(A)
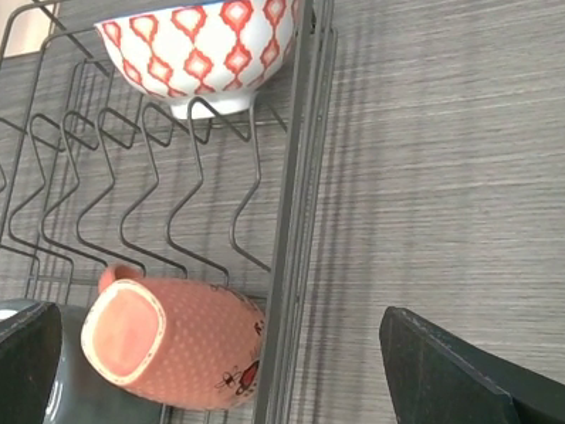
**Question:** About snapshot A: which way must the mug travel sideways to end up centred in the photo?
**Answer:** right

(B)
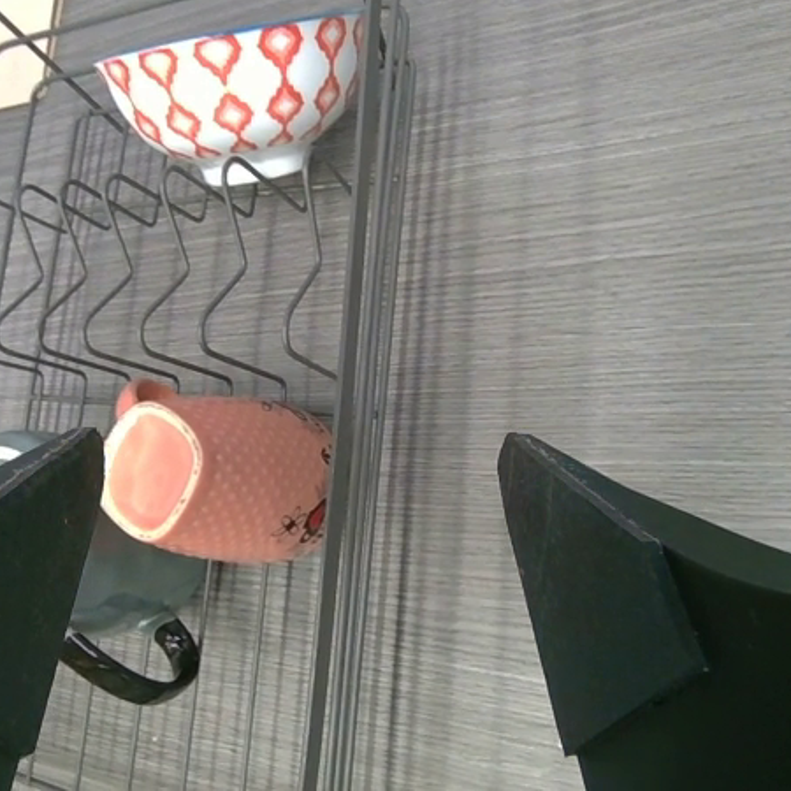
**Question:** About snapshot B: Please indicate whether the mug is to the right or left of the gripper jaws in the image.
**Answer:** left

